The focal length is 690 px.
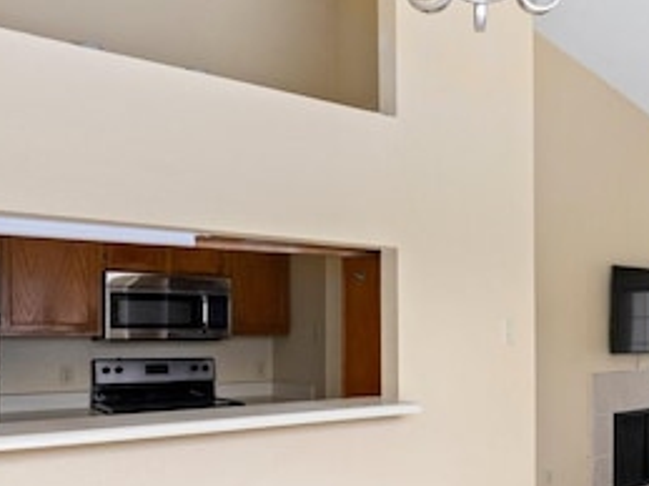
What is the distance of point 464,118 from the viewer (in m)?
2.96

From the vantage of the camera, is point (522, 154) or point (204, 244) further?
point (522, 154)

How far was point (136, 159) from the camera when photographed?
2299mm

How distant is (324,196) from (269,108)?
1.13 ft

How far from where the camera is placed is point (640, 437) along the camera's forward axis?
15.5 ft

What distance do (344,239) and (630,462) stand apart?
339 centimetres

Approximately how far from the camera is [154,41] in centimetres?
349

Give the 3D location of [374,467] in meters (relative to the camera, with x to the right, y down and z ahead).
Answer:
(0.20, 0.86, 2.55)

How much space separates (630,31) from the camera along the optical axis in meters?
4.27

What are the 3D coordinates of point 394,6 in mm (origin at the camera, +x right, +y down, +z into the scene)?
(305, -914, 2875)

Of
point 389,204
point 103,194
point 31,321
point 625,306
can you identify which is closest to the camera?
point 103,194

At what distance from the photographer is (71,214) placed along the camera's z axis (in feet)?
7.18

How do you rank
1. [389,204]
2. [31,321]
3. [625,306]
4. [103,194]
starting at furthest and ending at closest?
[625,306] > [31,321] > [389,204] > [103,194]

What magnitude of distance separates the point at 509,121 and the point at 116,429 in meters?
2.06

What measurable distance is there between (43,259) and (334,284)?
1429 millimetres

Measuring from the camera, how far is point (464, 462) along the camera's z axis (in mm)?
2743

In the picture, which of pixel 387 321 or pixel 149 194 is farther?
pixel 387 321

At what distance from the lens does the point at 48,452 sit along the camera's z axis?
6.76ft

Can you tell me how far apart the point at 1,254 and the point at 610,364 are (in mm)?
3804

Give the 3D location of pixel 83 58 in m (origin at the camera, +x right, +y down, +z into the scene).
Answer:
(-0.67, -0.52, 2.28)

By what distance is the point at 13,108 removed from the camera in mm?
2166

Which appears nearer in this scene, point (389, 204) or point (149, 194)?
point (149, 194)

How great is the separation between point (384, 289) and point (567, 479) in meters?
2.50
